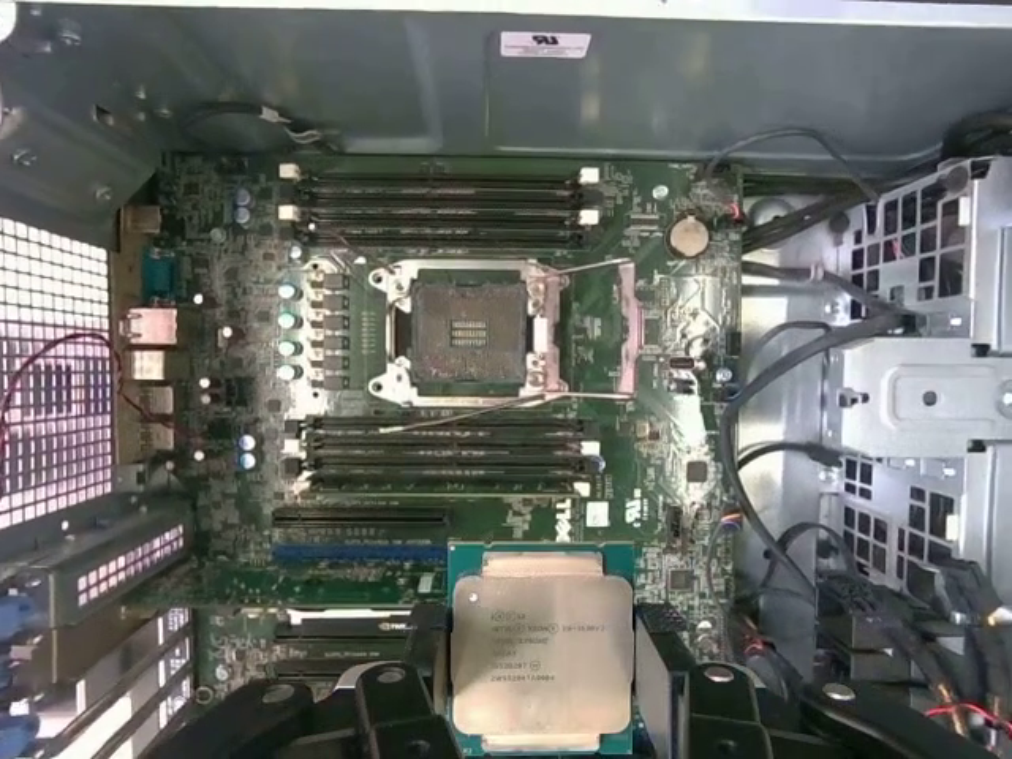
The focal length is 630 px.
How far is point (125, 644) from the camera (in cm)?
26.3
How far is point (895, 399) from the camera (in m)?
0.251
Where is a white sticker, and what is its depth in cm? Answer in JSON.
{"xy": [514, 43], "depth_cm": 21.4}
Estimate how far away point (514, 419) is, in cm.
32.8
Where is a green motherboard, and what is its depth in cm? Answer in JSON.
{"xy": [434, 354], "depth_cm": 32.4}
